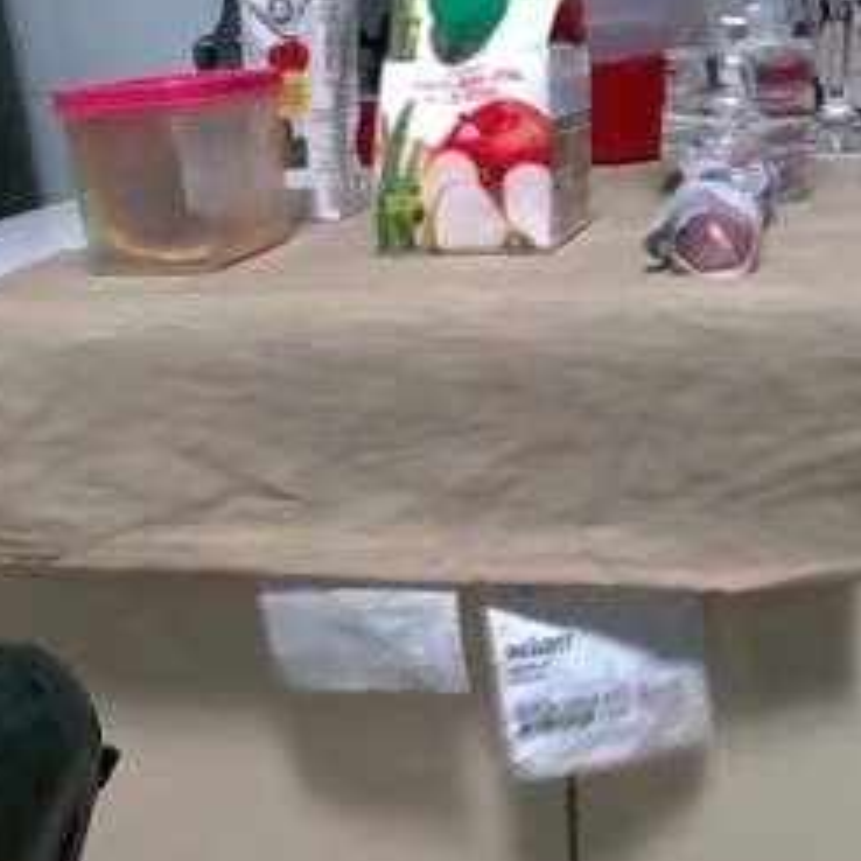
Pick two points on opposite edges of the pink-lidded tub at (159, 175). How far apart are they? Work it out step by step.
Real size ≈ 8.2 cm
Endpoints: (78, 186), (286, 158)
Apparent size = sqrt((286 - 78)^2 + (186 - 158)^2) = 210 px
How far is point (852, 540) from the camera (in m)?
0.429
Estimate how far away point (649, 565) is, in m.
0.446
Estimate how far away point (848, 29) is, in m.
0.764
